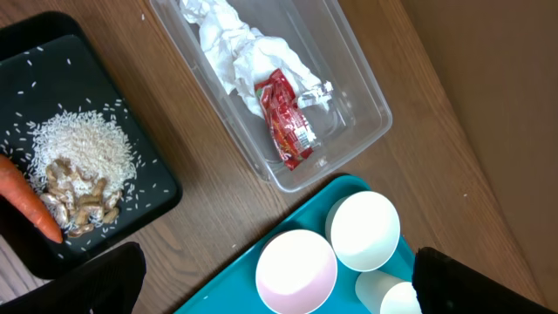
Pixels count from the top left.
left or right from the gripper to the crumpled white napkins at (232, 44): left
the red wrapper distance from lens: 39.9 cm
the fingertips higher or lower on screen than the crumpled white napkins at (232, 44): lower
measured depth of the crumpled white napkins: 37.3 cm
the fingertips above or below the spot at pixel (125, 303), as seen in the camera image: above
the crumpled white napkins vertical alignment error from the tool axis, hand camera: up: 4.3 cm
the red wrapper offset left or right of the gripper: right: 0.9 cm
